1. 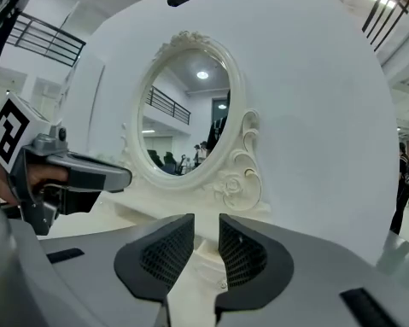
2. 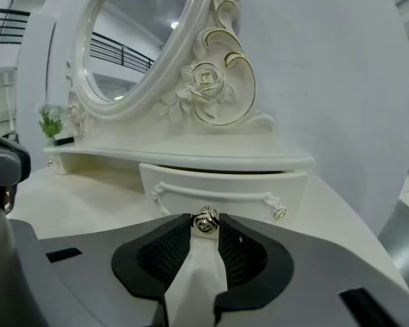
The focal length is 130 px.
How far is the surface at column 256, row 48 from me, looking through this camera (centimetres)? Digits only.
17.4
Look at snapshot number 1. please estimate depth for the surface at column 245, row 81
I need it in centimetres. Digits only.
36.8
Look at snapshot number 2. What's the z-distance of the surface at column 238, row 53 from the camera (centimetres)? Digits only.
16.5
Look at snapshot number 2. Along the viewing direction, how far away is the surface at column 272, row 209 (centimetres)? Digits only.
11.1
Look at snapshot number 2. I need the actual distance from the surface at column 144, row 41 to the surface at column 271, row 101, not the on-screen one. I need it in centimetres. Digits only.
311.2
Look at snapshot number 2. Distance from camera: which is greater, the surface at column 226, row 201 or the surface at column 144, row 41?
surface at column 144, row 41
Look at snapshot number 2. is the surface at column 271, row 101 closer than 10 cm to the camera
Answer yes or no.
No.
